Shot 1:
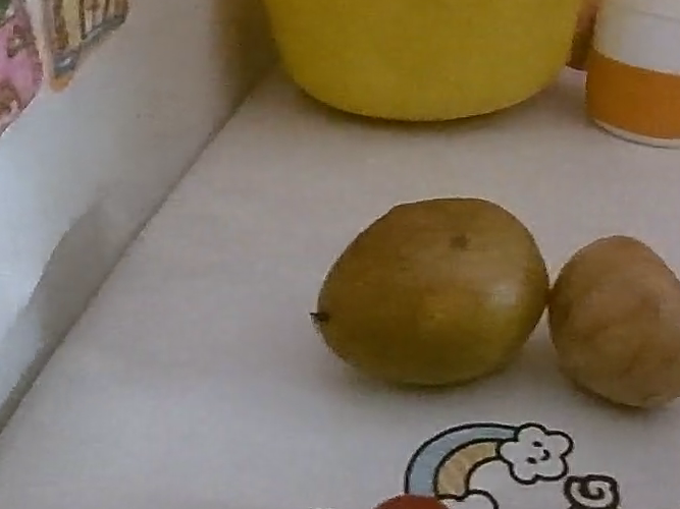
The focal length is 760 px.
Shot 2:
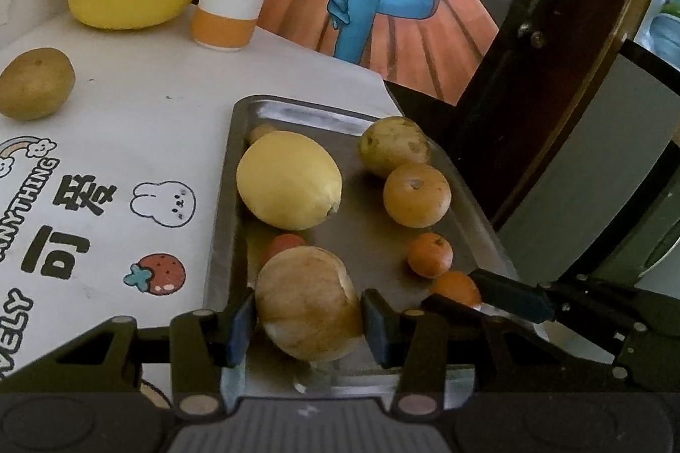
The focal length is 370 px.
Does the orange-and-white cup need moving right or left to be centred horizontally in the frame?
Right

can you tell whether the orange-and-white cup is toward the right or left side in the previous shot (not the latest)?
Right

